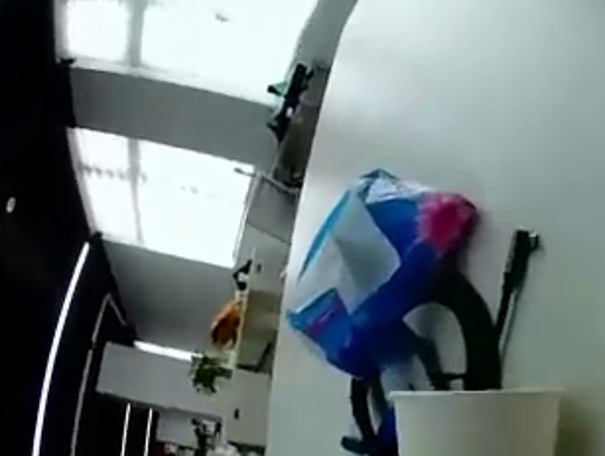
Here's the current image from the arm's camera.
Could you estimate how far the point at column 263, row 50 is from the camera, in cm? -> Estimated at 255.8 cm.
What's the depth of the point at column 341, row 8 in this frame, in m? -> It's roughly 2.103 m from the lens.
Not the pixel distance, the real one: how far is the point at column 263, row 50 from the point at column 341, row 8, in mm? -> The distance is about 645 mm.
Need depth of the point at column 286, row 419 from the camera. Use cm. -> The camera is 70.0 cm from the point at column 286, row 419.
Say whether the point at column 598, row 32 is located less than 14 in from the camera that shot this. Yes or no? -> yes
